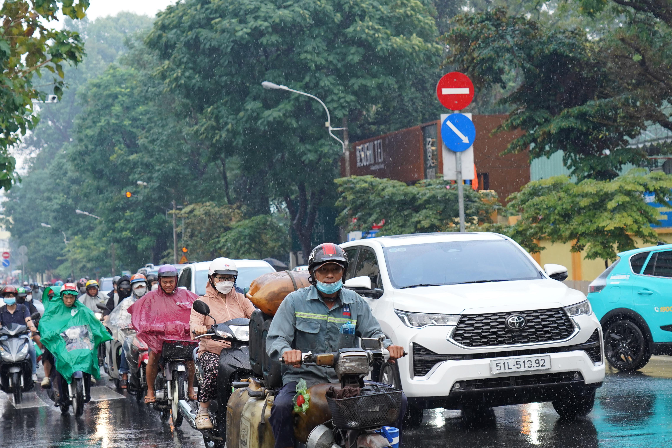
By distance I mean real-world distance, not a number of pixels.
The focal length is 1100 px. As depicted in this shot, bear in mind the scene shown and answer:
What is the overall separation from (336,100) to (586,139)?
13.4 m

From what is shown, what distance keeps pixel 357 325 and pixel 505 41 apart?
25.1 metres

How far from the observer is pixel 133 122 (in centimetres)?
6715

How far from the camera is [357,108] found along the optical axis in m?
43.1

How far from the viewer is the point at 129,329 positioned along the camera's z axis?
13425 millimetres

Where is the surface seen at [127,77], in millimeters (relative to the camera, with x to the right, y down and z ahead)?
(-13099, -9231, 68916)

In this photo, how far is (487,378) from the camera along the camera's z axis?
29.9 ft

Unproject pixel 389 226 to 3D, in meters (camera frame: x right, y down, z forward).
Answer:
(1.43, 0.07, 29.49)

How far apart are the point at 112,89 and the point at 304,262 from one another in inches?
927

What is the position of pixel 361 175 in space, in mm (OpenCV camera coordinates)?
(875, -1683, 38248)

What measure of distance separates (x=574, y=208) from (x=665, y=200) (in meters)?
1.75

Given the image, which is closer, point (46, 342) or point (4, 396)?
point (46, 342)

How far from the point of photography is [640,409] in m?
10.5

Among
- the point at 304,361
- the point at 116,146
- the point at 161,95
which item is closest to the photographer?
the point at 304,361

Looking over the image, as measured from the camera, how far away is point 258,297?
24.8 feet

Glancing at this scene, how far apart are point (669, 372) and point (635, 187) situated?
7.37m

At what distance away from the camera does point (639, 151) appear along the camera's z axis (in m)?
29.2

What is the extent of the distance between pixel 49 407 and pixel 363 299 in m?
9.13

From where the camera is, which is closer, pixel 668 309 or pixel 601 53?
pixel 668 309

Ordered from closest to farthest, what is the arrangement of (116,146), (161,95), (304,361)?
(304,361)
(161,95)
(116,146)

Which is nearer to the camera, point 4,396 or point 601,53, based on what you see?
point 4,396

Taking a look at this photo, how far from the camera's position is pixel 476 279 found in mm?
10110

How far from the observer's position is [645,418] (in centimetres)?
989
